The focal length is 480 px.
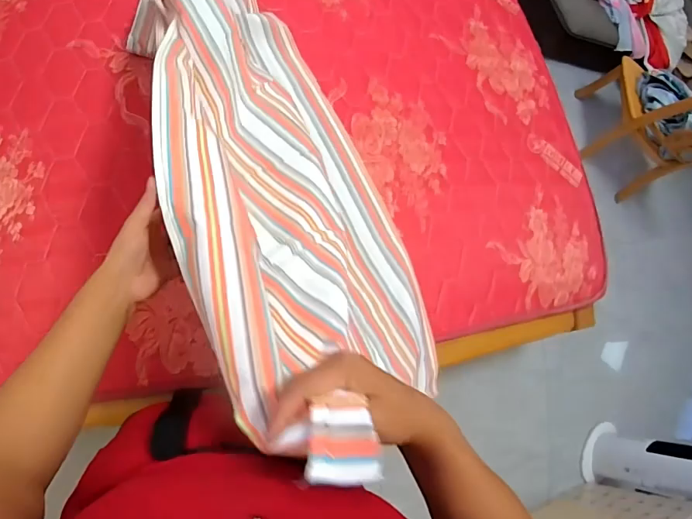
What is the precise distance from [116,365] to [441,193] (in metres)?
0.85

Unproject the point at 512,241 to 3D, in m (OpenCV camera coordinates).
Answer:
(0.452, -0.051, 1.225)

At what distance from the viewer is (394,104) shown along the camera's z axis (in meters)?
1.18

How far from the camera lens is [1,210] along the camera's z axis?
0.80m

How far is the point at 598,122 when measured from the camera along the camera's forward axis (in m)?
1.95

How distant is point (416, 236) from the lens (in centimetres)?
112.8

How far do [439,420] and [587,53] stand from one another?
243.9 centimetres

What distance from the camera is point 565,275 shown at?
127.6 cm

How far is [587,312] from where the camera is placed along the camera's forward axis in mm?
1336

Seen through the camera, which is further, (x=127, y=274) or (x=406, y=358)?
(x=406, y=358)

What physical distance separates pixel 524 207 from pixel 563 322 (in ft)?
1.14

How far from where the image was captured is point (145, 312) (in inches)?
34.31

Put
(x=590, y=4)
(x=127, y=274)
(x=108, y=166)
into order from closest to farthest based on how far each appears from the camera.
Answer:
(x=127, y=274) → (x=108, y=166) → (x=590, y=4)

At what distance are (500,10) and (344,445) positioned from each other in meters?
1.55

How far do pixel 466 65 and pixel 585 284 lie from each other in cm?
71.1

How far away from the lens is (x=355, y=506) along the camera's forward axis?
304 millimetres

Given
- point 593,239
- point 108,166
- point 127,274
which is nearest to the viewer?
point 127,274

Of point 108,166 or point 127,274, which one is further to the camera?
point 108,166

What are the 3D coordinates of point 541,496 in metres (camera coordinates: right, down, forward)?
(0.937, 1.009, 1.815)

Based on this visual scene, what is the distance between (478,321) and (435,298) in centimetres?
13.9

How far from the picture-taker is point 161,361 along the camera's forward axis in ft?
2.82

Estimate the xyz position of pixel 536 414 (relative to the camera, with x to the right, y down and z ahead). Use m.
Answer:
(0.846, 0.629, 1.849)
